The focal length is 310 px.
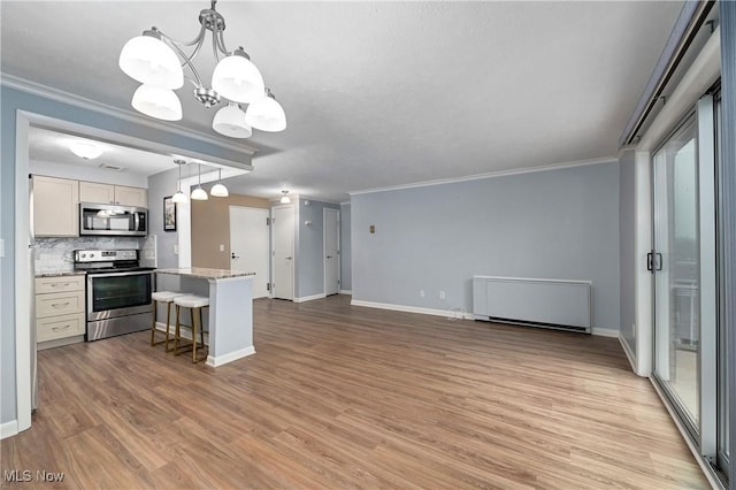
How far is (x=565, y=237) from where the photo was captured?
14.6ft

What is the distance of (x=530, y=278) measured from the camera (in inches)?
182

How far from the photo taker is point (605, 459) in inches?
69.8

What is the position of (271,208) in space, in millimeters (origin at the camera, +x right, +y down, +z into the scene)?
(-2301, -868, 7359)

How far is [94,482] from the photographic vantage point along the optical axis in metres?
1.62

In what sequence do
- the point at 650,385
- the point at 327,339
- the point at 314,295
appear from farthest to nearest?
the point at 314,295 → the point at 327,339 → the point at 650,385

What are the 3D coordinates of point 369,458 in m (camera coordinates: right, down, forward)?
(0.01, 1.24, 1.79)

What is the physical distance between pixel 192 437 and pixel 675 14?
359 cm

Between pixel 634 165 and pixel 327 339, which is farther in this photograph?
pixel 327 339

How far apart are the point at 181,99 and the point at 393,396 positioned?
9.56 ft

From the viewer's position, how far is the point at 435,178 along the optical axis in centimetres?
529

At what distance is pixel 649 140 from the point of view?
2.61 m

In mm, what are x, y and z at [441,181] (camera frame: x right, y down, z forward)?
(1283, -1122, 5398)

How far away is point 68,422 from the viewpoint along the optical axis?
2.17m

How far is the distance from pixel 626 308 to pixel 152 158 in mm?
6048

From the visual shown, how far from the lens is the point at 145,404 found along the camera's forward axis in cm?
241

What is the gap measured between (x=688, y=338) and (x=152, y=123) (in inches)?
187

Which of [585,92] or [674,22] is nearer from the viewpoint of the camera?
[674,22]

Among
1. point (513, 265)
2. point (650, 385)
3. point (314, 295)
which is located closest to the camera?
point (650, 385)

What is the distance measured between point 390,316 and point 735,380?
4467 mm

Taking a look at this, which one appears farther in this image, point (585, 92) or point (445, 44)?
point (585, 92)

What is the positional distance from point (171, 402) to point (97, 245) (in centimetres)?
362

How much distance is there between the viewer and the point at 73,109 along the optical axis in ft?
7.79
